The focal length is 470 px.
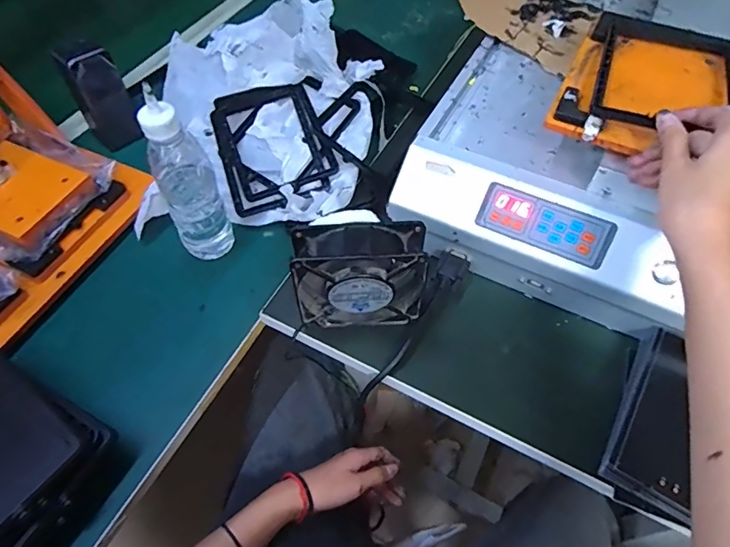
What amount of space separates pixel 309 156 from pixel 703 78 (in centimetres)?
42.4

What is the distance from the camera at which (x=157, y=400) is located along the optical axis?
46.2cm

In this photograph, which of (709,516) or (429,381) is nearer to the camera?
(709,516)

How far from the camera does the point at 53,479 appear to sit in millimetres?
366

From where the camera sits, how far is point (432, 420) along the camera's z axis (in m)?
1.192

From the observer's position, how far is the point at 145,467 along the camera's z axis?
425 millimetres

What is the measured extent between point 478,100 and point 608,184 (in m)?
0.167

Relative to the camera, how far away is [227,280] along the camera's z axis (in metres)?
0.540

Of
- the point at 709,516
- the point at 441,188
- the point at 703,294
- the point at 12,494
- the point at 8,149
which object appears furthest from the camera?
the point at 8,149

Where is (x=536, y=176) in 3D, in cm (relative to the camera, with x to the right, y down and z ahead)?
(16.3, -9.2, 45.0)

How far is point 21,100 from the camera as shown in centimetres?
57.5

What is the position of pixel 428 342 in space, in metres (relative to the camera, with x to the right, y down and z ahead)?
(0.065, 0.071, 0.486)

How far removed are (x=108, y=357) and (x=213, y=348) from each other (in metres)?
0.111

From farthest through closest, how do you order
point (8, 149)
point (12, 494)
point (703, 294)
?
point (8, 149), point (12, 494), point (703, 294)

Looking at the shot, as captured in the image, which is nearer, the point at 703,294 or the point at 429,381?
the point at 703,294

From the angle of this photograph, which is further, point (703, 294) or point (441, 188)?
point (441, 188)

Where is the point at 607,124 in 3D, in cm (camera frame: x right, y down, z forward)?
(20.5, -12.6, 40.1)

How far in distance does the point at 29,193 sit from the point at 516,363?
56.4 centimetres

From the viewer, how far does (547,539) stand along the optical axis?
552mm

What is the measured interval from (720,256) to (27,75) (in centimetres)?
98.7

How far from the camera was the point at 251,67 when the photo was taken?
0.630m

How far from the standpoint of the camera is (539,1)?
1.983 ft

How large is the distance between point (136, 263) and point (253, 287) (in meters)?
0.146
